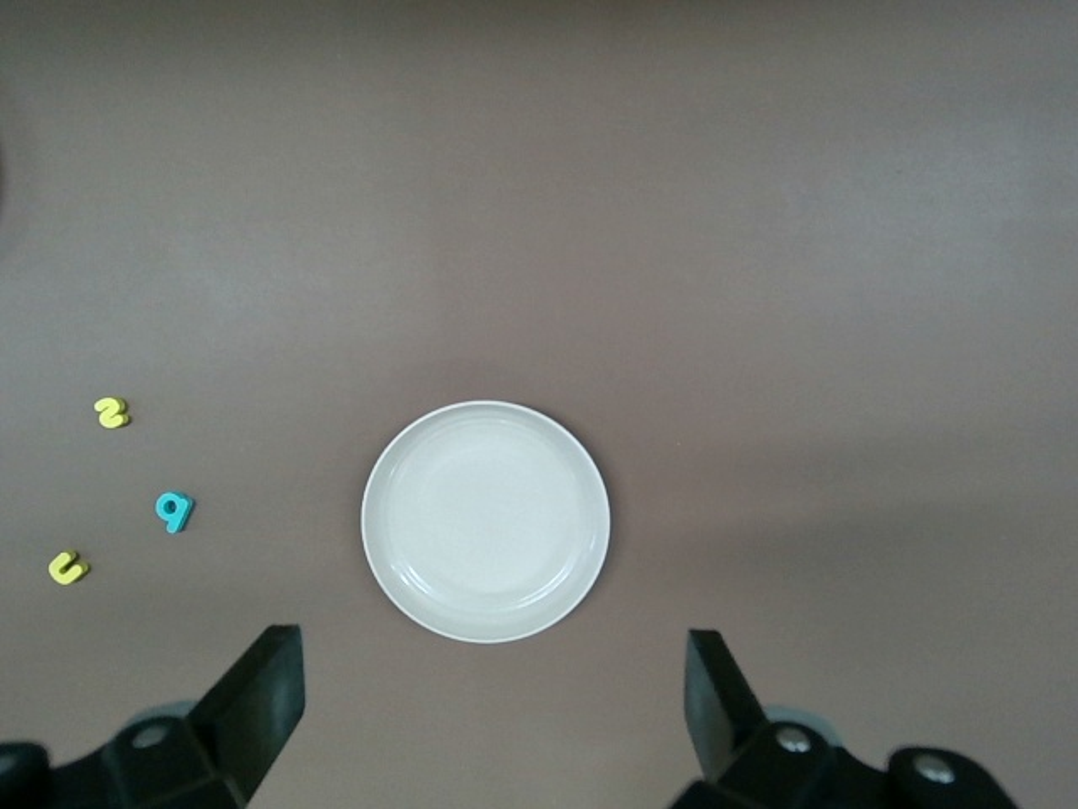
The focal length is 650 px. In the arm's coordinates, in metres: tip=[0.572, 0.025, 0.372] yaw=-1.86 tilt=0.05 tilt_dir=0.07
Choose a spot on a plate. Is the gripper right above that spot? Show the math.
Plate: pixel (484, 521)
Where the gripper would land: (533, 447)
Offset right in the picture: about -0.041 m
Offset up in the picture: about -0.062 m
Picture right, in the arm's axes = (cos(yaw), sin(yaw)) = (cos(-1.86), sin(-1.86)) = (-0.285, -0.958)
Picture up, in the arm's axes = (-sin(yaw), cos(yaw)) = (0.958, -0.285)
Move = offset right * picture right + offset up * picture up = -0.041 * (-0.285, -0.958) + (-0.062) * (0.958, -0.285) = (-0.048, 0.057) m
Target = tip + move = (0.572, 0.025) + (-0.048, 0.057) = (0.524, 0.082) m
Distance to move = sqrt((-0.048)^2 + 0.057^2) = 0.075 m
Lined up (within 0.02 m)? 0.075 >= 0.02, so no
